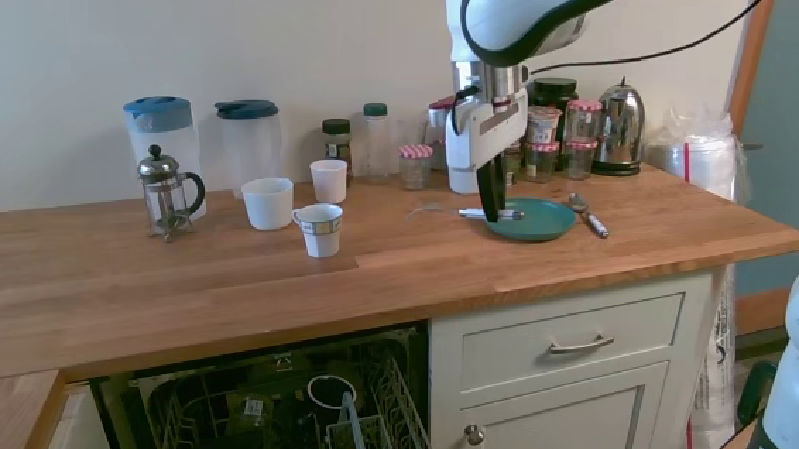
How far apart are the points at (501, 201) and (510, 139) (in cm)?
8.7
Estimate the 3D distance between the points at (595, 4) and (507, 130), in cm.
26.4
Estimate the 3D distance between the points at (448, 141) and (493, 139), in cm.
7.8
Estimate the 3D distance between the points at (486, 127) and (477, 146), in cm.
3.7
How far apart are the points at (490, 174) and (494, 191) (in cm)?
2.7
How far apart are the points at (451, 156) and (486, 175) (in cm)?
9.2
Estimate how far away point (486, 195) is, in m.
0.778
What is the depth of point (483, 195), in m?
0.780
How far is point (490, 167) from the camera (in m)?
0.749
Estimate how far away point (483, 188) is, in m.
0.773
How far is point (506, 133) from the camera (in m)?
0.764
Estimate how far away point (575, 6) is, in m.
0.521
